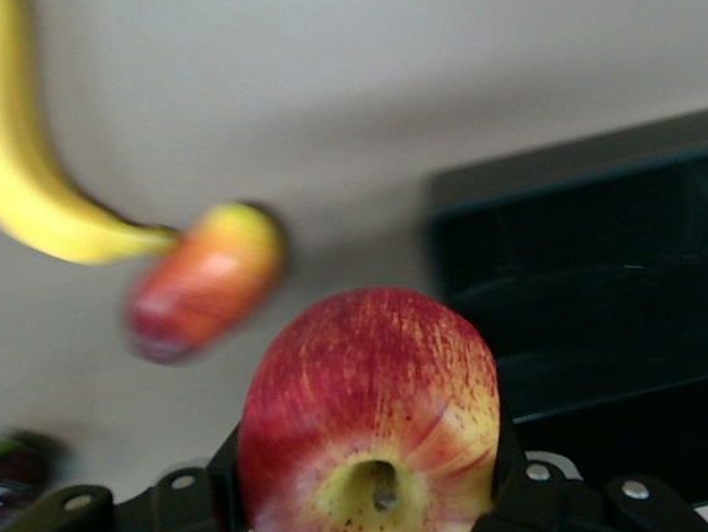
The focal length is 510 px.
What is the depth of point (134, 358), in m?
0.379
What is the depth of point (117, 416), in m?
0.396
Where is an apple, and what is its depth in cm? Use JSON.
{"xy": [370, 423], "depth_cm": 10.6}
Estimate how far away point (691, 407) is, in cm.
38.9
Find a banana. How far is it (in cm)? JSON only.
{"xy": [33, 202], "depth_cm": 30.1}
